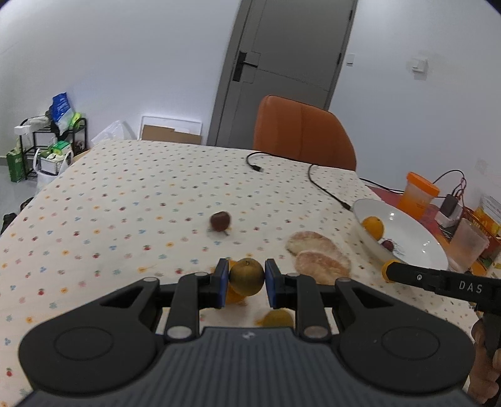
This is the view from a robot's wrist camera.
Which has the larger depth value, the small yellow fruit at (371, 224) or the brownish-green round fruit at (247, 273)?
The small yellow fruit
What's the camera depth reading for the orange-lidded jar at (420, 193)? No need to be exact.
18 inches
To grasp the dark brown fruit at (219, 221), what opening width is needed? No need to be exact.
1 inch
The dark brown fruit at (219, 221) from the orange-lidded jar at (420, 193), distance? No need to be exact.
19 inches
